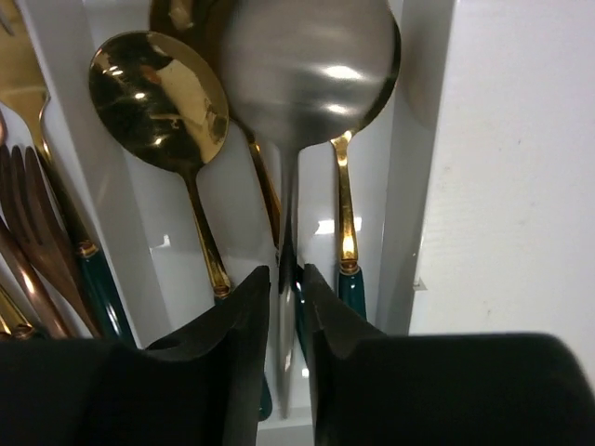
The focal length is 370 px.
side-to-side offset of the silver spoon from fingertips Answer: Right 0.007 m
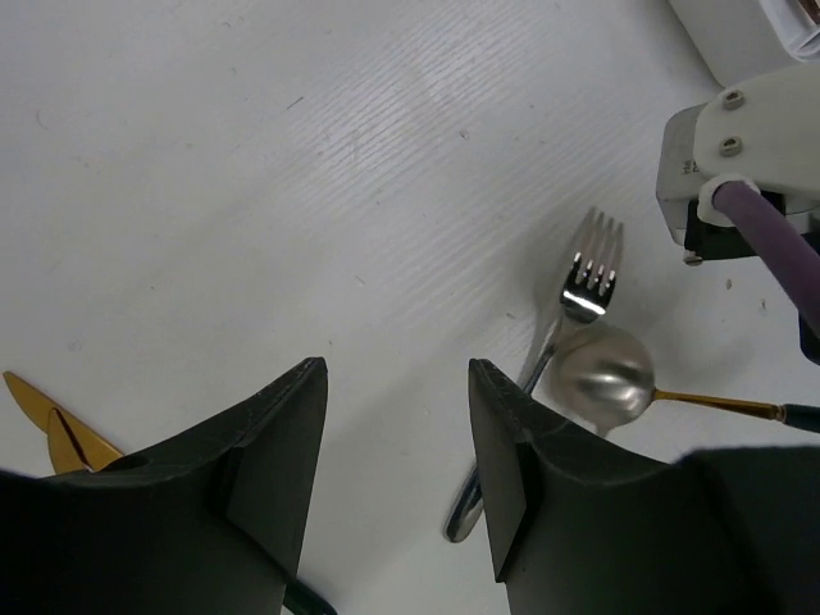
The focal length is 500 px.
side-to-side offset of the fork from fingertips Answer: Right 0.094 m
